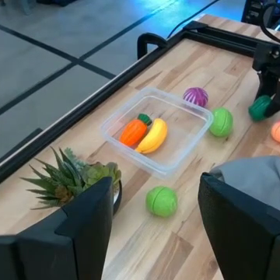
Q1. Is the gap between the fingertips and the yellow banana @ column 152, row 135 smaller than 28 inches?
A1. Yes

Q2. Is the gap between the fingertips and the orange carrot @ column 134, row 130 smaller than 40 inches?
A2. Yes

